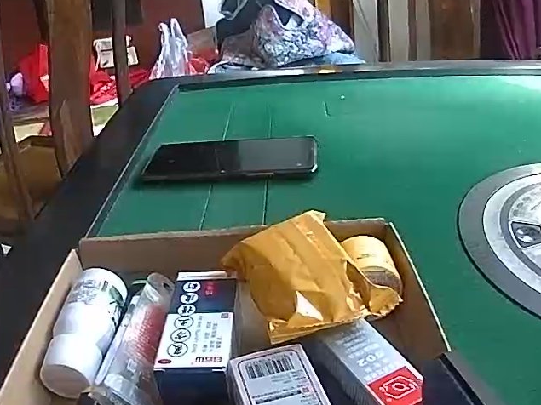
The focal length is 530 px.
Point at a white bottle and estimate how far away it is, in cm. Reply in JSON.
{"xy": [82, 332], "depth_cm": 26.1}
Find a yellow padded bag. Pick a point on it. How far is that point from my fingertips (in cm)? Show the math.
Where the fingertips would meet: pixel (202, 336), depth ~ 13.1 cm
Yellow padded bag: pixel (307, 276), depth ~ 23.7 cm
Ahead = object depth - fingertip depth = 23.7 - 13.1 = 10.6 cm
Right of the fingertips ~ 4.8 cm
Down from the fingertips ~ 0.1 cm
Distance = sqrt(ahead**2 + right**2 + down**2) = sqrt(10.6**2 + 4.8**2 + 0.1**2) = 11.6 cm
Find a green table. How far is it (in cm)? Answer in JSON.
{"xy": [508, 145], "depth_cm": 44.6}
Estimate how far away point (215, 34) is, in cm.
206.3
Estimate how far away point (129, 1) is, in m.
2.204
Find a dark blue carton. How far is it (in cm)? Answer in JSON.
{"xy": [197, 327], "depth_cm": 24.3}
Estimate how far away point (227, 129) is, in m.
0.563
